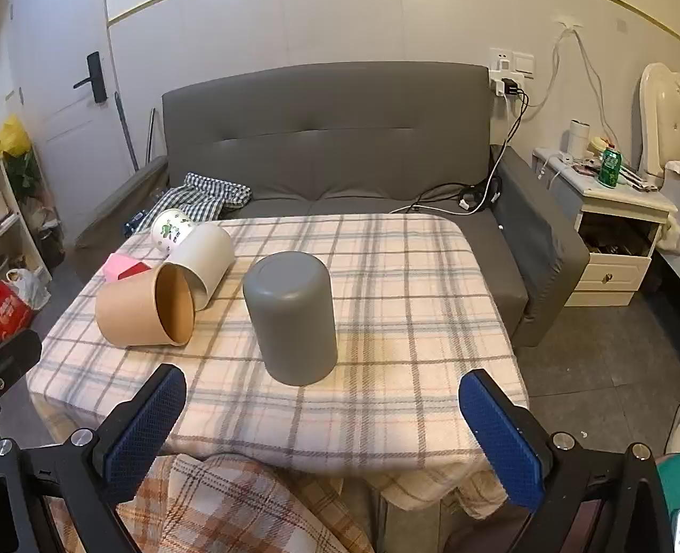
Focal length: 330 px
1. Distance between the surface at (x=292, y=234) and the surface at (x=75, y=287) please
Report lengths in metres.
1.518 m
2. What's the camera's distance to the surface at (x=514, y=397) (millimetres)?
250 mm
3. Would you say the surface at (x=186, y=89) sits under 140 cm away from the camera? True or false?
True
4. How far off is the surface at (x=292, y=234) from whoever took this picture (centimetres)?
49.5 cm
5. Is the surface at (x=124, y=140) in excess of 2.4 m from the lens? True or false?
False
